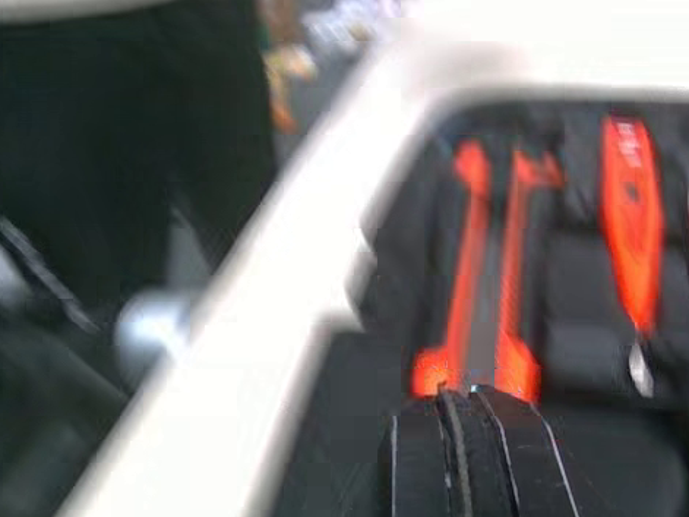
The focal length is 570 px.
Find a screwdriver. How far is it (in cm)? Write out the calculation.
Position in the image: (634, 217)
Edge pixels: (612, 257), (661, 257)
Apparent span = 661 - 612 = 49 px
Physical span ≈ 1.4 cm
Distance = focal length · physical span / apparent span = 570 · 1.4 / 49 = 16.3 cm
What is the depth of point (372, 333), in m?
0.161
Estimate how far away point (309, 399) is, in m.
0.151
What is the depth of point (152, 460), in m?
0.152
